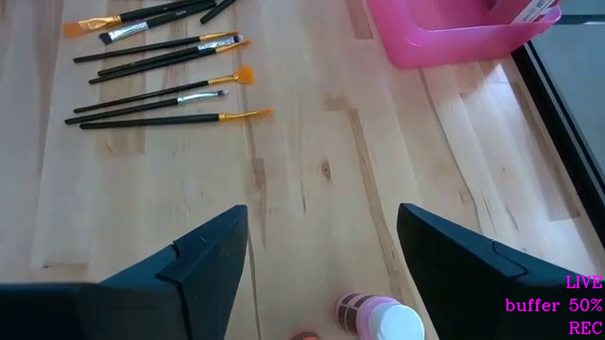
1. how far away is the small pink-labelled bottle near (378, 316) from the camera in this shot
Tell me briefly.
Roughly 18.1 cm from the viewpoint.
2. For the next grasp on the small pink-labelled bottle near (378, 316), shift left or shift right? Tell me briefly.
Right, as far as I can tell.
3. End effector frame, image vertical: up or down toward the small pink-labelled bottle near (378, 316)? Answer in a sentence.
Head down to aim at the small pink-labelled bottle near (378, 316).
